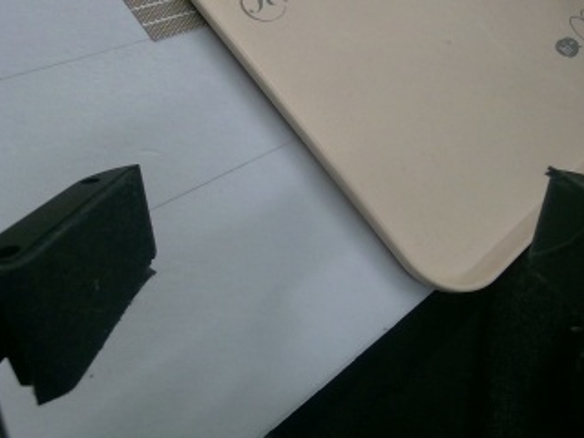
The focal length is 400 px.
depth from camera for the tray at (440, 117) 24.5 cm
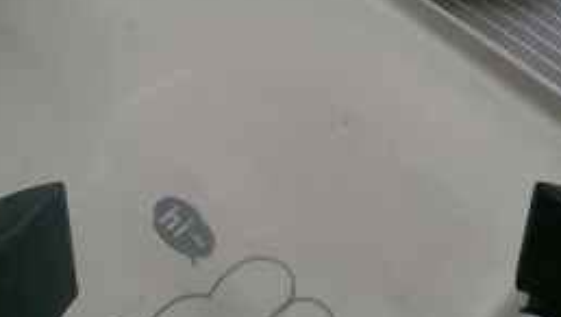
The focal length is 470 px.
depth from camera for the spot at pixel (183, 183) 20.4 cm
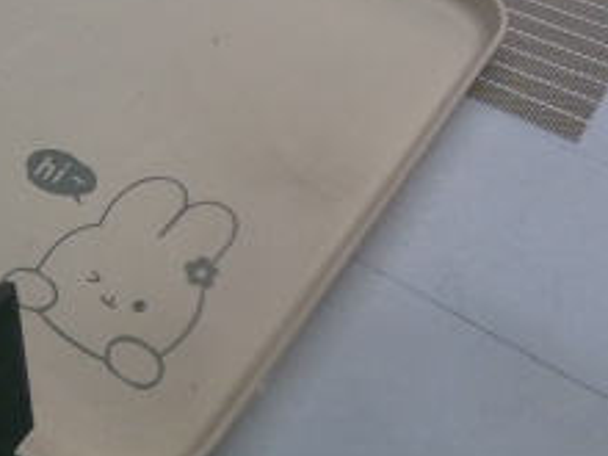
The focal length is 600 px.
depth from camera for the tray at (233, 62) 26.4 cm
